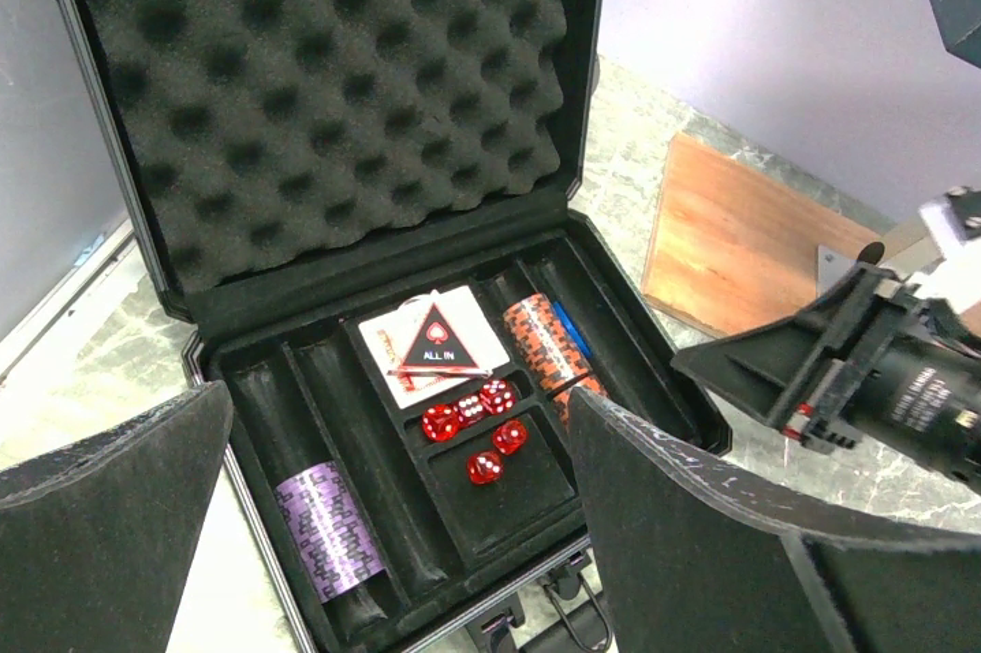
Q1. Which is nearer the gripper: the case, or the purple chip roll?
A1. The purple chip roll

